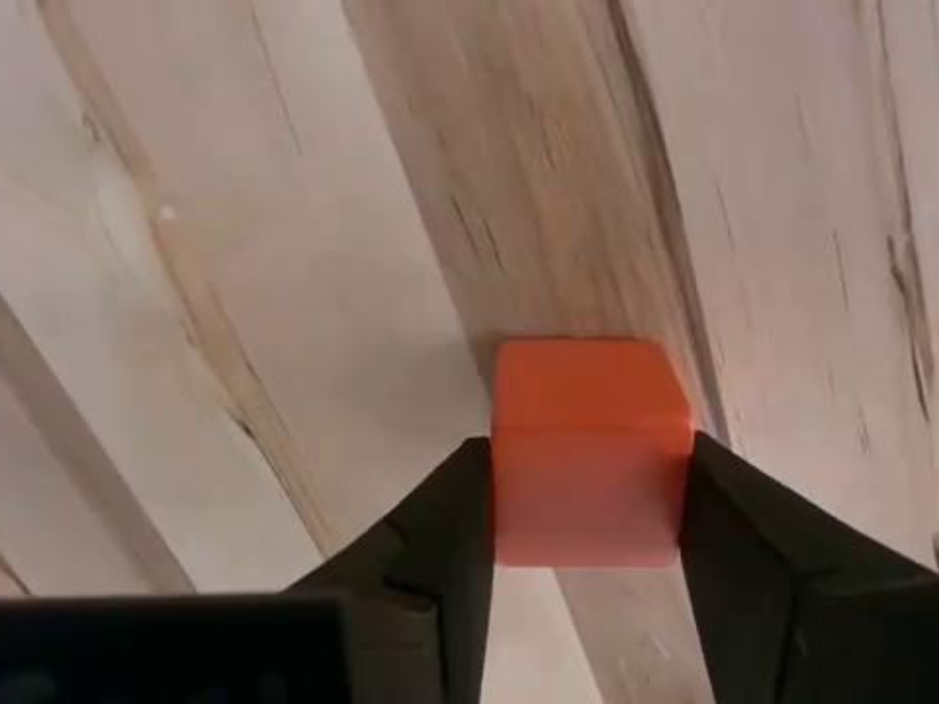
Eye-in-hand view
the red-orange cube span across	0.029 m
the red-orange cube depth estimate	0.093 m
